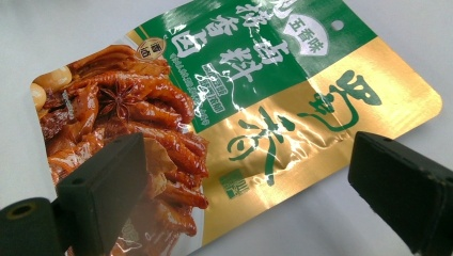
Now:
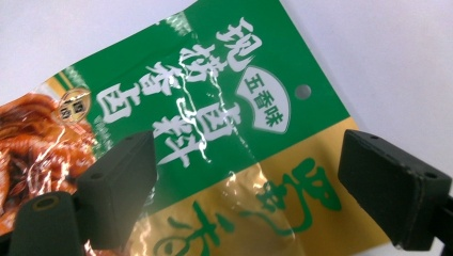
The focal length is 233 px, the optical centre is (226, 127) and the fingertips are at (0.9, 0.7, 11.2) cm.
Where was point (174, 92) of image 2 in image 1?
[235, 33]
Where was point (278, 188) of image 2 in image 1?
[326, 96]
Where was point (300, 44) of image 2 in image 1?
out of view
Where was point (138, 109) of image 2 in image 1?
[206, 46]
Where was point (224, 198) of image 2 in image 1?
[284, 104]
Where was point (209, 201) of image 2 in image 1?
[272, 106]
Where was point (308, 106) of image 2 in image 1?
[342, 34]
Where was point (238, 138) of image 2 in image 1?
[289, 62]
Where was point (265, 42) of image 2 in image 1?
out of view
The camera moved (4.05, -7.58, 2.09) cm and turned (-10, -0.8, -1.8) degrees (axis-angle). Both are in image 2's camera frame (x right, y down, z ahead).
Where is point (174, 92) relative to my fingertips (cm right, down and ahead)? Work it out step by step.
Same point in image 1: (235, 33)
Lens distortion: small
Corrected for the turn = (235, 33) rotated by (10, 0.8, 1.8) degrees = (243, -18)
Shift in y = -18 − 92 = -110 px
Pixels from centre = -18 − 127 = -145 px
Depth = (focal length × move down − pixels from centre × move ahead) ÷ shift = (233 × (-7.58) − (-145) × 2.09) ÷ (-110) = (-1766.14 − (-303.05)) ÷ (-110) = -1463.09 ÷ (-110) = 13.3 cm
Right of the camera = (x − centre x) × depth ÷ focal length = (174 − 226) × 13.3 ÷ 233 = -3.0 cm
Down from the camera = (y − centre y) × depth ÷ focal length = (92 − 127) × 13.3 ÷ 233 = -2.0 cm
From the fingertips = (right, down, depth) − fingertips = (-3.0, -2.0, 13.3) − (0.9, 0.7, 11.2) = (-3.9, -2.7, 2.1) cm
If I closed now, would that point be between the fingertips? no
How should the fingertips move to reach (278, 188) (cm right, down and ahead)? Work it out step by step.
Same point in image 1: (326, 96)
Lens distortion: small
Corrected for the turn = (326, 96) rotated by (10, 0.8, 1.8) degrees = (335, 56)
Shift in y = 56 − 188 = -132 px
Pixels from centre = 56 − 127 = -71 px
Depth = (focal length × move down − pixels from centre × move ahead) ÷ shift = (233 × (-7.58) − (-71) × 2.09) ÷ (-132) = (-1766.14 − (-148.39)) ÷ (-132) = -1617.75 ÷ (-132) = 12.3 cm
Right of the camera = (x − centre x) × depth ÷ focal length = (278 − 226) × 12.3 ÷ 233 = 2.7 cm
Down from the camera = (y − centre y) × depth ÷ focal length = (188 − 127) × 12.3 ÷ 233 = 3.2 cm
From the fingertips = (right, down, depth) − fingertips = (2.7, 3.2, 12.3) − (0.9, 0.7, 11.2) = (1.8, 2.5, 1.1) cm
If I closed now, would that point be between the fingertips? no
